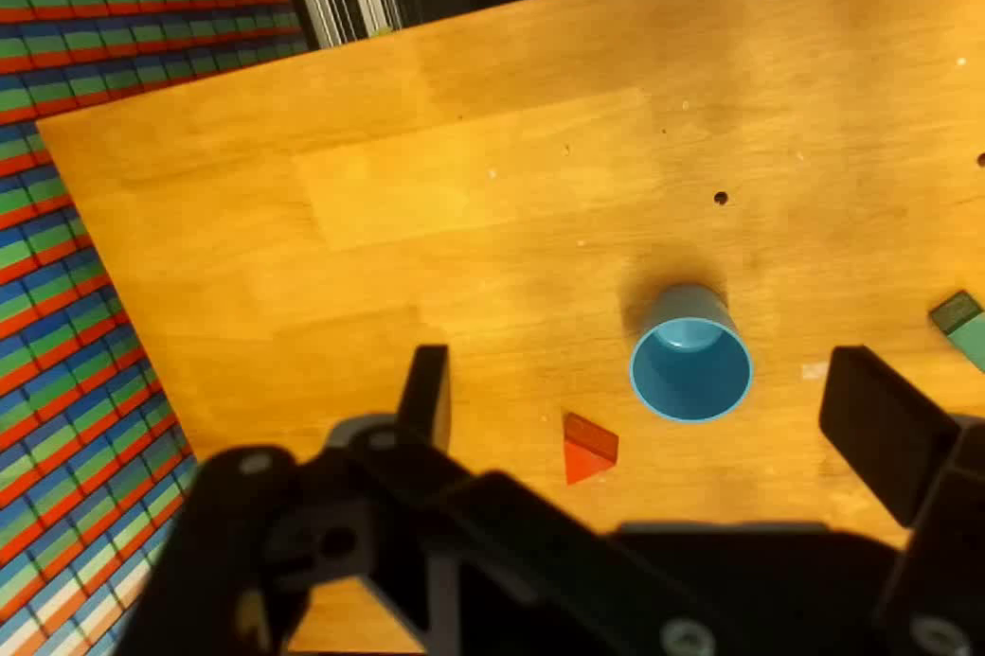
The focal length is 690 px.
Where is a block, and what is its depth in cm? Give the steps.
Pixel: (593, 444)
Edges: (564, 448), (617, 448)
Size in the image = 617 − 564 = 53 px
True size ≈ 4.5 cm
Distance = focal length × true size / size in the image = 690 × 4.5 / 53 = 58.6 cm
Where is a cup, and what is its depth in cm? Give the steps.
Pixel: (689, 361)
Edges: (655, 301), (715, 417)
Size in the image = √((715 − 655)² + (417 − 301)²) = 131 px
True size ≈ 9.2 cm
Distance = focal length × true size / size in the image = 690 × 9.2 / 131 = 48.5 cm
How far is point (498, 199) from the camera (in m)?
0.520
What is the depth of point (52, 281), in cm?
64.2
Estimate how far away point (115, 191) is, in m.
0.587
